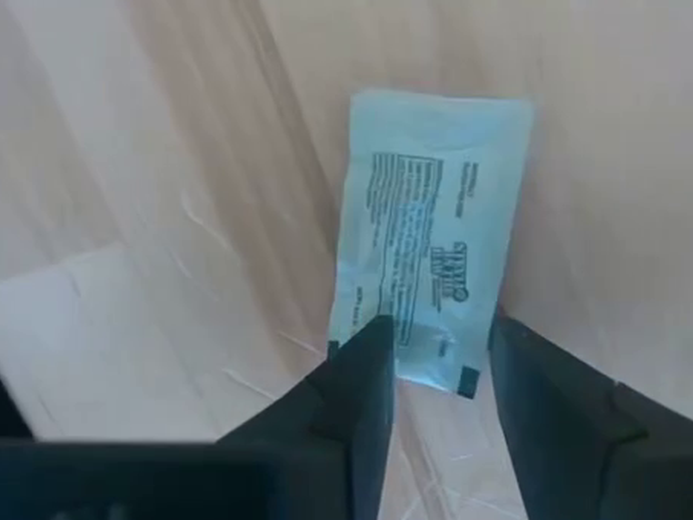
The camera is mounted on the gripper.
Could you check if the silvery-white packet at (430,213) is closer to the camera than 9 in? (Y/N)

Y

Quick check: how far is the silvery-white packet at (430,213) from the surface at (400,52)? Report lengths in inches.

1.2 in

From the camera, how far is the surface at (127,274)? Report lengths in inches.

4.4 in

Looking at this photo, what's the depth of the surface at (400,52)? Report lengths in inches.

3.6 in

So which is further, the surface at (513,444) or the surface at (207,266)?

the surface at (207,266)

Can you measure the surface at (207,266) to the surface at (164,51)? Report lengths in inches.

1.7 in

Camera-to-surface at (164,51) range? Report lengths in inches.

3.8 in

